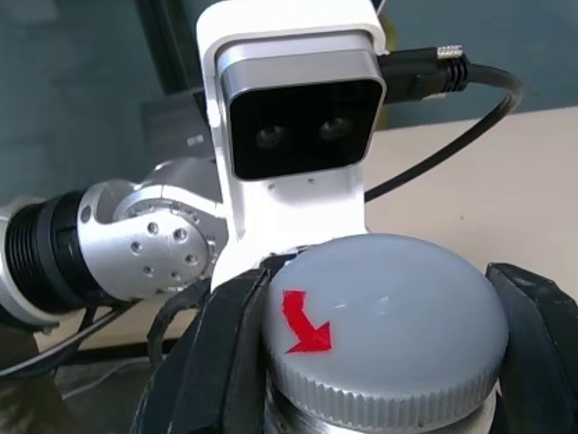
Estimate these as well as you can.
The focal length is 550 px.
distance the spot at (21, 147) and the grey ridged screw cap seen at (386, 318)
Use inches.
Approximately 42.6 inches

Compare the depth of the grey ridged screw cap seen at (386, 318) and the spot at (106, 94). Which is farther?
The spot at (106, 94)

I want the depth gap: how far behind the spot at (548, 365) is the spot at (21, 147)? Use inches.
Approximately 38.0 inches

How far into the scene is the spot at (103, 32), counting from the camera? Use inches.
Approximately 36.9 inches

